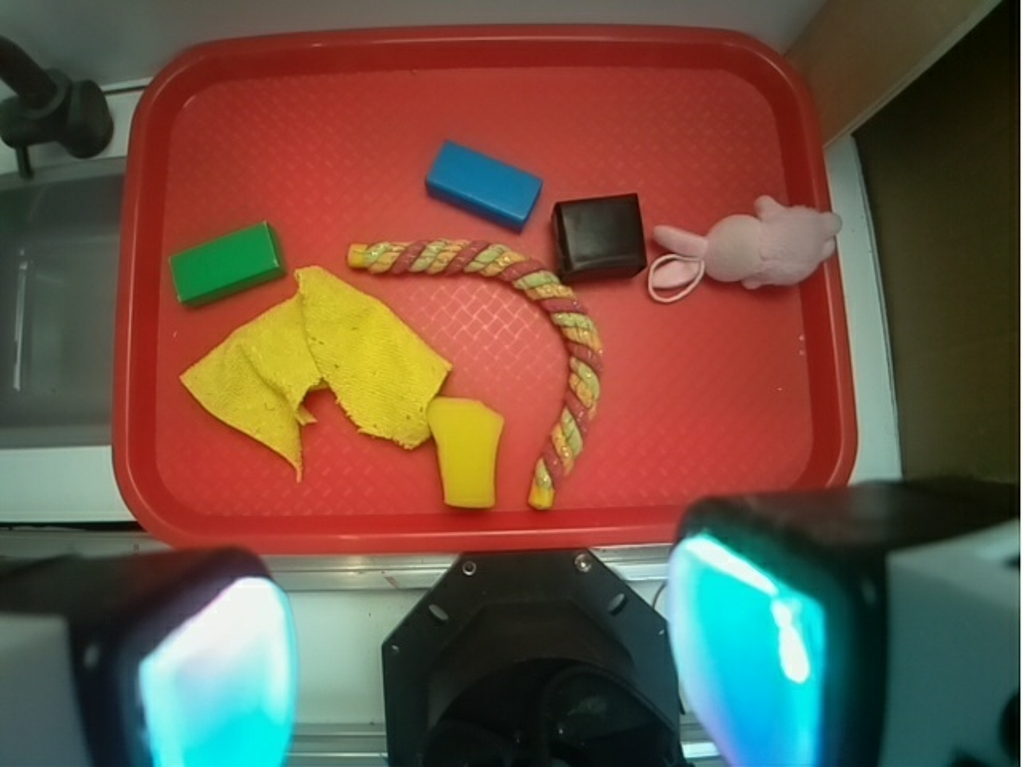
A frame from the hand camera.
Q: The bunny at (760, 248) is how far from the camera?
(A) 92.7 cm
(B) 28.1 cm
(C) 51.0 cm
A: (B) 28.1 cm
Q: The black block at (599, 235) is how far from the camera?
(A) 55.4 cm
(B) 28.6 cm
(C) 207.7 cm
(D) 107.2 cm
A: (B) 28.6 cm
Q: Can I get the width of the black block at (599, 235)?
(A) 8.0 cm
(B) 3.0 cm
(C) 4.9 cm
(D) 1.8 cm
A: (C) 4.9 cm
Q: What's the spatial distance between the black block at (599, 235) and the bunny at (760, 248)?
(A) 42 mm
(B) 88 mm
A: (B) 88 mm
